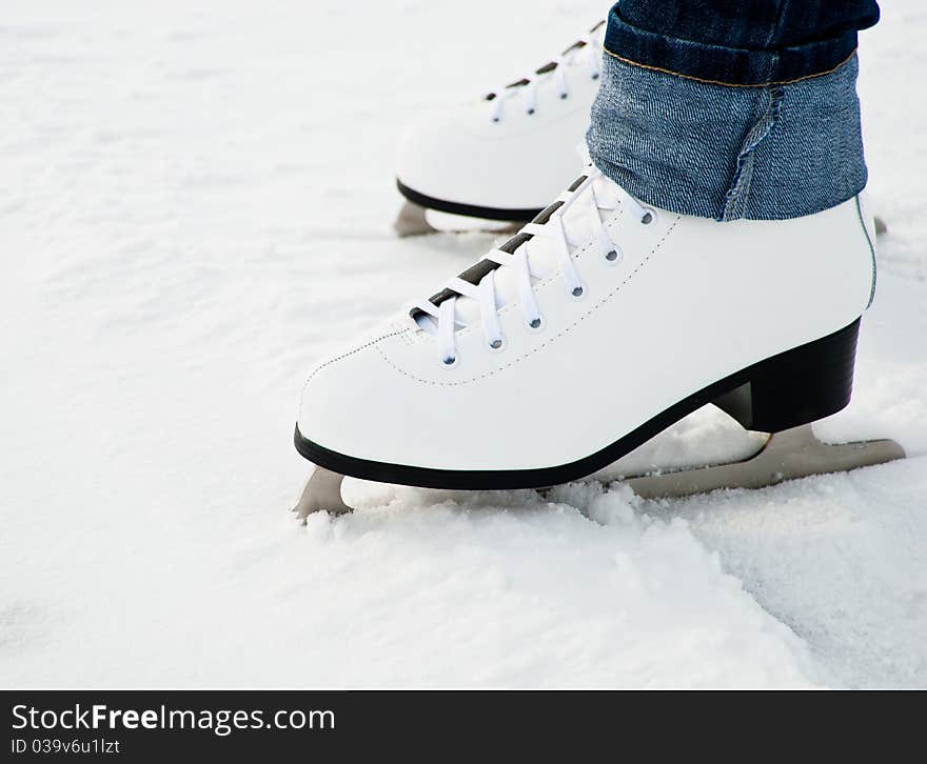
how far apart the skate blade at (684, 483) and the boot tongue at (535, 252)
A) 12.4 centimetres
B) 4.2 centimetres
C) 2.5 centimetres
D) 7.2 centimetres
A
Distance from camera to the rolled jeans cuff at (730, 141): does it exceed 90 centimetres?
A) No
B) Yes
A
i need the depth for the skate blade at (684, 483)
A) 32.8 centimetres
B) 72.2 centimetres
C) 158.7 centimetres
B
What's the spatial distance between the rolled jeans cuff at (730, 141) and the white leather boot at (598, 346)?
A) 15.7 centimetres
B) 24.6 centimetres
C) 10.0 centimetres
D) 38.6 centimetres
C
